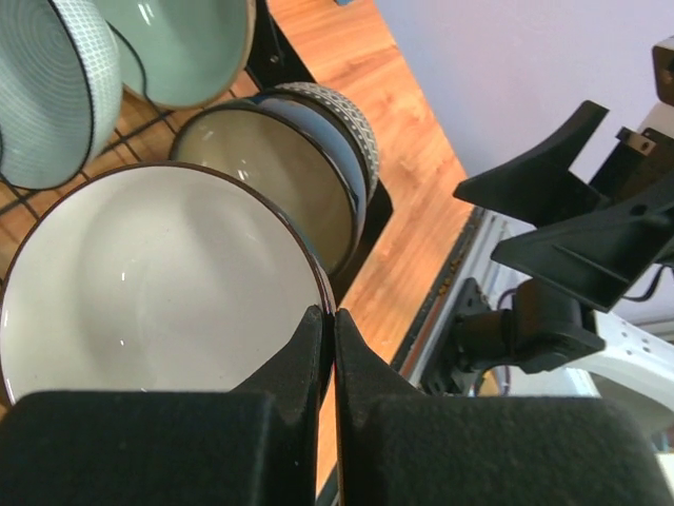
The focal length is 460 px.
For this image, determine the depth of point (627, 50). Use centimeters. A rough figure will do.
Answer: 58cm
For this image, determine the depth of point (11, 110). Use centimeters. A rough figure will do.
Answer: 22cm
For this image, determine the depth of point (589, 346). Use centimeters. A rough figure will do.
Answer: 43cm
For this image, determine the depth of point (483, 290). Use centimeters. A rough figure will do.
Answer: 62cm
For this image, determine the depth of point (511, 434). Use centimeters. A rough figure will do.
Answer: 3cm
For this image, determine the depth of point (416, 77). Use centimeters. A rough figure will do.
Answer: 71cm
